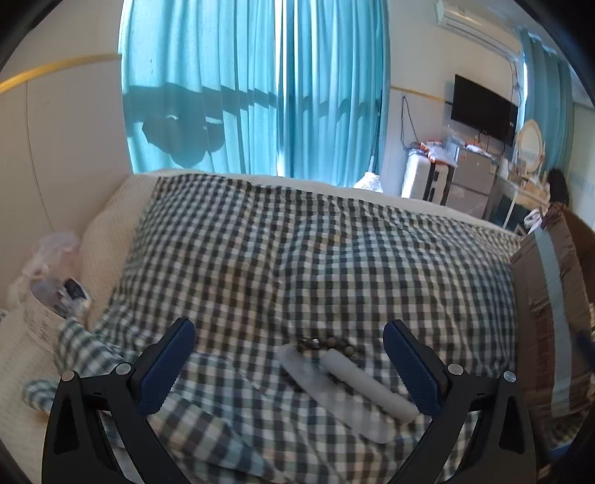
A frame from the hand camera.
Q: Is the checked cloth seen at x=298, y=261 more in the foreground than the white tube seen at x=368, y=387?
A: nope
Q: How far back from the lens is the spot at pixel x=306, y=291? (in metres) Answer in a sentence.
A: Measured from the camera, the spot at pixel x=306, y=291 is 0.289 m away.
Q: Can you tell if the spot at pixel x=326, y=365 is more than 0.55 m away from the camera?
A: nope
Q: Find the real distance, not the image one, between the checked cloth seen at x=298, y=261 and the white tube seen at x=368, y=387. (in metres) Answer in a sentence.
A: The 3D distance between the checked cloth seen at x=298, y=261 and the white tube seen at x=368, y=387 comes to 0.188 m.
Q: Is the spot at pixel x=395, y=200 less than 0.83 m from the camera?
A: yep
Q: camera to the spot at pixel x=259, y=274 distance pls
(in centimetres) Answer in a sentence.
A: Relative to the camera, the spot at pixel x=259, y=274 sits at a depth of 30.4 cm.
